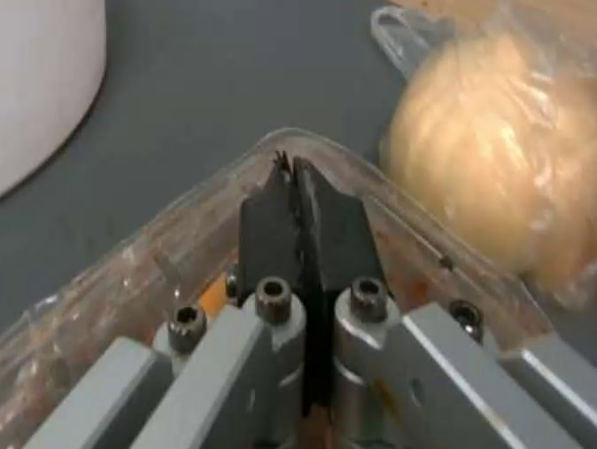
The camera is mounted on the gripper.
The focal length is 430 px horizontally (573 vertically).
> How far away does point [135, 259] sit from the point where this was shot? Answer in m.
That's 0.157 m.
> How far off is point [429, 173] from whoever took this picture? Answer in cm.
It's about 16.0 cm away.
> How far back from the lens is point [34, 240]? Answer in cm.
It's about 16.7 cm away.
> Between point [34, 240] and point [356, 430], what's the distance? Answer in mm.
About 143 mm, straight-line.
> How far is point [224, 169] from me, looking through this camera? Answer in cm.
It's about 19.5 cm away.
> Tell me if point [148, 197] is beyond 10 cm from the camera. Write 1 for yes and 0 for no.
1
